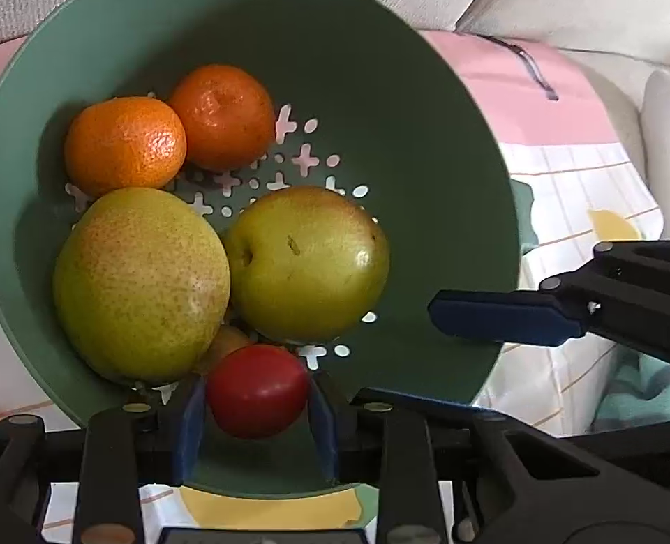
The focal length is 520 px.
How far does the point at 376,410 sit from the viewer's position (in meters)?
0.109

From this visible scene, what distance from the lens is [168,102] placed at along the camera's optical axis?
205mm

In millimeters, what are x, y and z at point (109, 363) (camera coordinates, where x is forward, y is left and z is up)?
(157, 73, -31)

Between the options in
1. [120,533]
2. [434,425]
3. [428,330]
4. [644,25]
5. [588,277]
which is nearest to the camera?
[120,533]

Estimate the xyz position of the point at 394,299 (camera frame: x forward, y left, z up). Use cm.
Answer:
(24.0, -2.8, -1.3)

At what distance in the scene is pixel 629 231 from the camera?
1.268 feet

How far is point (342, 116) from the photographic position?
24.9cm

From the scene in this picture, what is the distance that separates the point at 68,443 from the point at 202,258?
0.288ft

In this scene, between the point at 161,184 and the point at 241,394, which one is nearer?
the point at 241,394

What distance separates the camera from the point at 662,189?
46.0 cm

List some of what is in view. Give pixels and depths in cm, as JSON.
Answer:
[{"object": "red tomato", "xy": [255, 390], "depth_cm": 13.9}]

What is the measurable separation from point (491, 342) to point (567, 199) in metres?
0.232

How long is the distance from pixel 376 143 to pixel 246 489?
17.3cm

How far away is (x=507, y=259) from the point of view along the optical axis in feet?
0.669

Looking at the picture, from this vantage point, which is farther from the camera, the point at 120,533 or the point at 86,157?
the point at 86,157

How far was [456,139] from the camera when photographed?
0.727 ft

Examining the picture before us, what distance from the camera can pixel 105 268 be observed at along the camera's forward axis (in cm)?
14.9

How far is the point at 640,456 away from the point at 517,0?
40.3 cm
